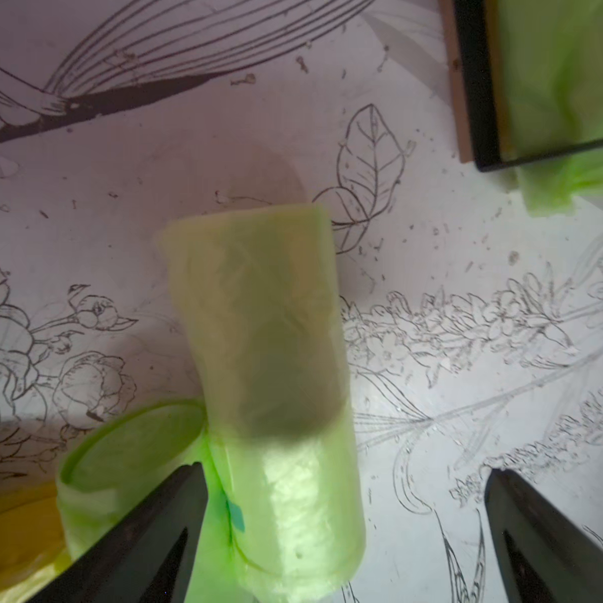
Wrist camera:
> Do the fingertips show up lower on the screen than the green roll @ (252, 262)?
yes
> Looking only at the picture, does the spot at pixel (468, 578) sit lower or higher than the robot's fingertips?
lower
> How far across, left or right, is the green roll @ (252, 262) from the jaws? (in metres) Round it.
left: 0.03 m
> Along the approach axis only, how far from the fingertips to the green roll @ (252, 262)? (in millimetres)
27 mm
